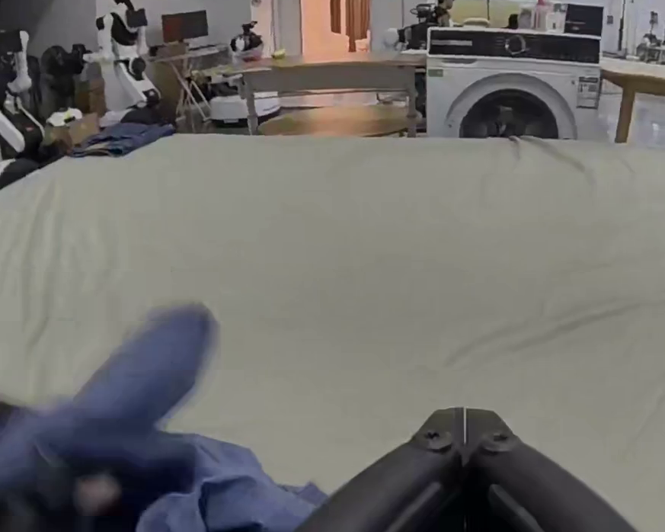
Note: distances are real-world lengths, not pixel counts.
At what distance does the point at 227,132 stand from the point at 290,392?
3.965 m

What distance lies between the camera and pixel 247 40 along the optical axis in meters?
3.618

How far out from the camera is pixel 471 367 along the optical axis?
35.2cm

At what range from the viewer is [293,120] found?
6.792ft

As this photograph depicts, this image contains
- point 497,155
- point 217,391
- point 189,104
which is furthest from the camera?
point 189,104

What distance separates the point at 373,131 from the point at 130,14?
304.4 centimetres

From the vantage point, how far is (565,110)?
121.0cm

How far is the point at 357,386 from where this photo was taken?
1.165 ft

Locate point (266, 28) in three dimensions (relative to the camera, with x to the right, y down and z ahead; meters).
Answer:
(-1.166, -3.451, 5.894)

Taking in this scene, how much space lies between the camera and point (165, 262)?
58.1 centimetres

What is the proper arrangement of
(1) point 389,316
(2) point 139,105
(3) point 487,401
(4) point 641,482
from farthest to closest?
(2) point 139,105
(1) point 389,316
(3) point 487,401
(4) point 641,482

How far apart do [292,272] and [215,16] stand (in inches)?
253.98

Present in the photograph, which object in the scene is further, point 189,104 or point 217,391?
point 189,104

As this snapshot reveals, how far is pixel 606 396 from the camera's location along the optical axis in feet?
0.950

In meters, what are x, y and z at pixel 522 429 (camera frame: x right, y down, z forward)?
(0.133, 0.125, 0.287)

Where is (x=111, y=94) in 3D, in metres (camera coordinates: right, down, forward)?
(-2.718, -1.864, 4.541)

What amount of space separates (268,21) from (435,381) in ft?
22.070

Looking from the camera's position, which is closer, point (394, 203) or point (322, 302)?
point (322, 302)

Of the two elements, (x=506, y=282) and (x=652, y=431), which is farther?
(x=506, y=282)

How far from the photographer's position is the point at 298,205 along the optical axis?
2.312ft

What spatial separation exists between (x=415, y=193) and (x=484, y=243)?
0.664ft

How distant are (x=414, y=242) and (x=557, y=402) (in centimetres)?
29.7

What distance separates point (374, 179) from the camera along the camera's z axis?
2.564 feet
